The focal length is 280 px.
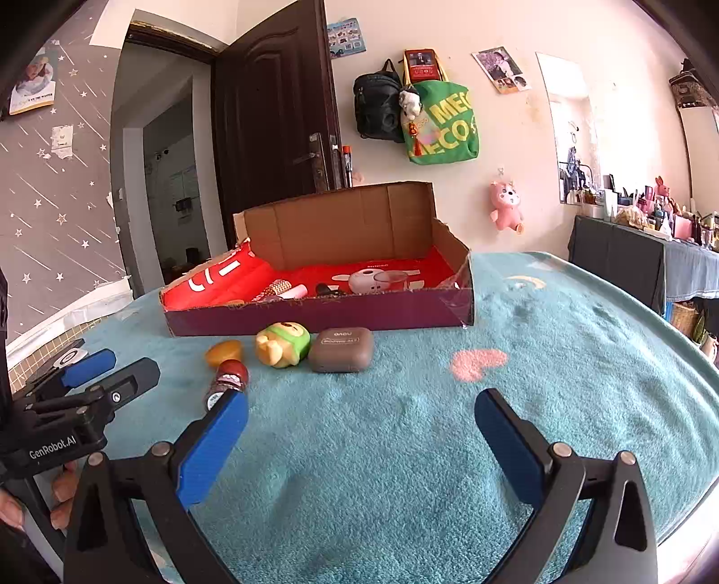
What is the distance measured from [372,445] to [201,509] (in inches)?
3.99

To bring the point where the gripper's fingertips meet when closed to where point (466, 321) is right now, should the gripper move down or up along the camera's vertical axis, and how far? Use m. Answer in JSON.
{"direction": "up", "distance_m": 0.028}

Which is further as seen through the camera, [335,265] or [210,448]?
[335,265]

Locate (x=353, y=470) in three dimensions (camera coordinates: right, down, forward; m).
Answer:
(-0.003, 0.080, 0.123)

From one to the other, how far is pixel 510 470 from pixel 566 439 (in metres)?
0.075

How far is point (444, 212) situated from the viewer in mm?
1196

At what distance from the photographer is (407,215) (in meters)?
0.447

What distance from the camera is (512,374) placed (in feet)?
0.558

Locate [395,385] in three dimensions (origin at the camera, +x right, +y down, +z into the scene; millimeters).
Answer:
(24, 51, 184)

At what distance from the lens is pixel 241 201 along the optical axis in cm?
123.6

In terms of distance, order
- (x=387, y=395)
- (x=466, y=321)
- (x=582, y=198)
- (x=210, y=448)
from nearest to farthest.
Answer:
(x=210, y=448) < (x=387, y=395) < (x=466, y=321) < (x=582, y=198)

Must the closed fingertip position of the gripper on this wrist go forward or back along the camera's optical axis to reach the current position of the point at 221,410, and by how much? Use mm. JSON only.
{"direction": "back", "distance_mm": 41}

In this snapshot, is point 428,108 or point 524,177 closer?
point 428,108

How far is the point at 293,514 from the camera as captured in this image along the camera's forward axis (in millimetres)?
99

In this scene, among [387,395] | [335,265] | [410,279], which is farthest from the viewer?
[335,265]

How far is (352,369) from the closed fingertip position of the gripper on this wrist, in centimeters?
7.2

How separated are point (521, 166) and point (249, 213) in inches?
48.40

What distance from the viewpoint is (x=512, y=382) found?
0.534 feet

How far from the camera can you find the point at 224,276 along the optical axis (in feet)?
1.359

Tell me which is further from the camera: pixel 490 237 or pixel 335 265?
pixel 490 237

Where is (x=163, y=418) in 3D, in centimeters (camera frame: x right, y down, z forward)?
(-15.2, 8.3, 16.1)

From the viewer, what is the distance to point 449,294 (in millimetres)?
226

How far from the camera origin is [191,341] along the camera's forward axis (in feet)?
0.932

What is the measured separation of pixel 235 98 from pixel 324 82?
0.579 meters

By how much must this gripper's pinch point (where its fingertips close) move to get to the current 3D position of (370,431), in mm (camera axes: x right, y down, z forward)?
(5, 32, 18)

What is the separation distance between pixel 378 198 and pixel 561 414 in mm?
418

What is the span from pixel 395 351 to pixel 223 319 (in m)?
0.183
